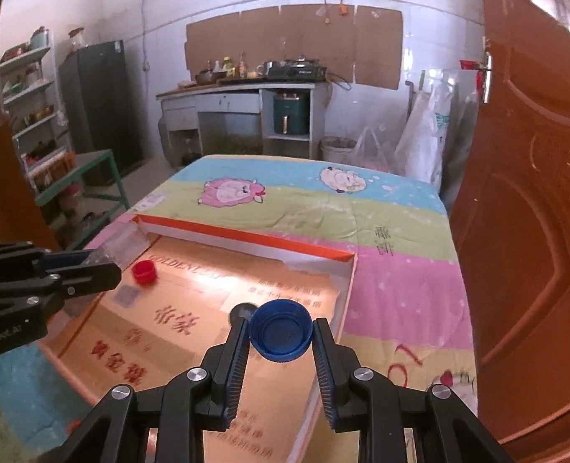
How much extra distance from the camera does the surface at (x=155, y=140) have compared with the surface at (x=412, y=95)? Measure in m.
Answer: 0.923
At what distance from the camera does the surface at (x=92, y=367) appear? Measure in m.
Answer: 0.173
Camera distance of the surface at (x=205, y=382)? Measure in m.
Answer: 0.071
